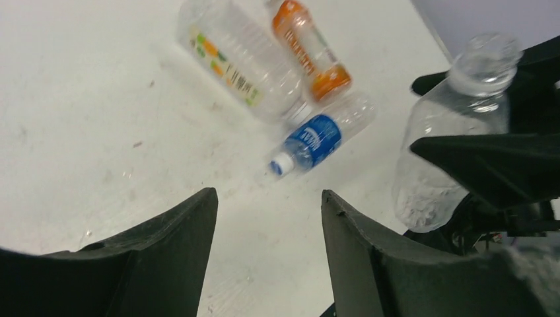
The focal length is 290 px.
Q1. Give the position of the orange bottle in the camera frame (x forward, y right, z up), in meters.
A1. (0.473, 0.031, 0.215)

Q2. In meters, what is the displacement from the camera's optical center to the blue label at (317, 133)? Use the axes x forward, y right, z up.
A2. (0.423, 0.058, 0.042)

